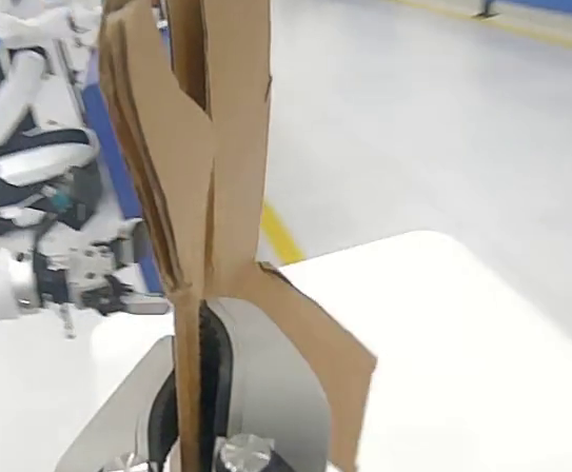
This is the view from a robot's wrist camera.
Give the depth of the spot at column 73, row 144 relative to the camera. I need it in meters. A rough figure will do. Use a full sentence.
The camera's distance to the spot at column 73, row 144 comes out to 2.7 m.
Which object, the spot at column 315, row 20 or the spot at column 466, row 232, has more distance to the camera? Use a full sentence.
Between the spot at column 315, row 20 and the spot at column 466, row 232, the greater distance from the camera belongs to the spot at column 315, row 20.
The spot at column 314, row 56 and the spot at column 401, row 187: which one is nearer to the camera? Use a full sentence.
Of the spot at column 314, row 56 and the spot at column 401, row 187, the shallower in depth is the spot at column 401, row 187.
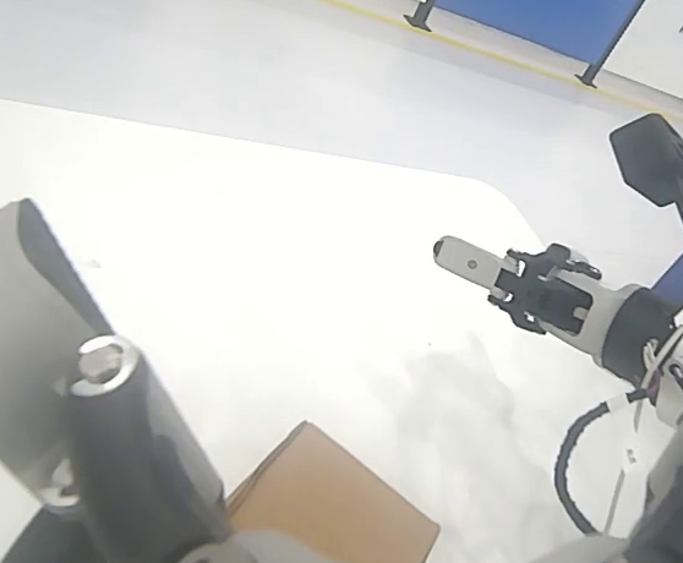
Give the depth of the spot at column 585, row 181 relative to the camera. I need it in meters. A rough figure will do. Use a full sentence.
The camera's distance to the spot at column 585, row 181 comes out to 2.7 m.
Which object, the spot at column 257, row 3 or the spot at column 364, row 123, has more distance to the camera? Use a full sentence.
Between the spot at column 257, row 3 and the spot at column 364, row 123, the greater distance from the camera belongs to the spot at column 257, row 3.
The spot at column 205, row 49 and the spot at column 668, row 113: which one is nearer to the camera? Use a full sentence.
Of the spot at column 205, row 49 and the spot at column 668, row 113, the shallower in depth is the spot at column 205, row 49.
